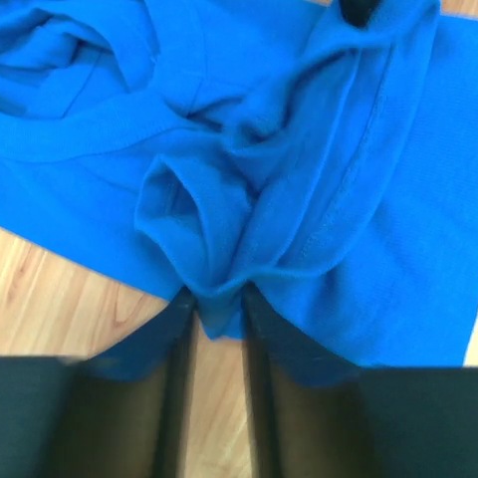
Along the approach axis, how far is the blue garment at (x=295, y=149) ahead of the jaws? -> 6.4 centimeters.
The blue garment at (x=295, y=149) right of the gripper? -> Yep.
